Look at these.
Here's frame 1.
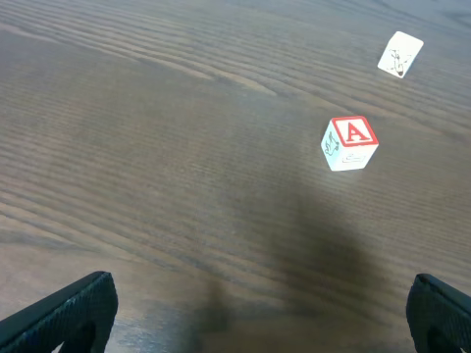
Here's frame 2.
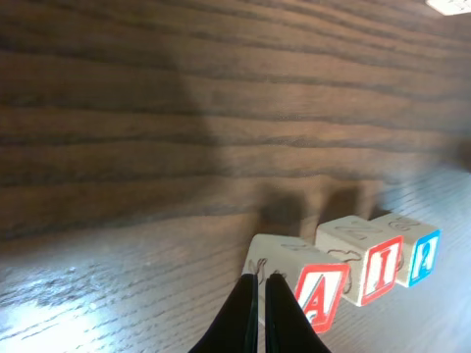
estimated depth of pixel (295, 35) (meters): 0.122
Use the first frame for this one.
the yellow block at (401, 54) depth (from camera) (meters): 0.310
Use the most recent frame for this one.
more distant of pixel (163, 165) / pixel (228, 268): pixel (228, 268)
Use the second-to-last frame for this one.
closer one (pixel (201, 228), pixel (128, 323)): pixel (128, 323)
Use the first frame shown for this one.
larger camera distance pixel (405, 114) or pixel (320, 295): pixel (405, 114)
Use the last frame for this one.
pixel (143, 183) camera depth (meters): 0.102
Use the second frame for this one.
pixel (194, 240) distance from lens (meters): 0.118
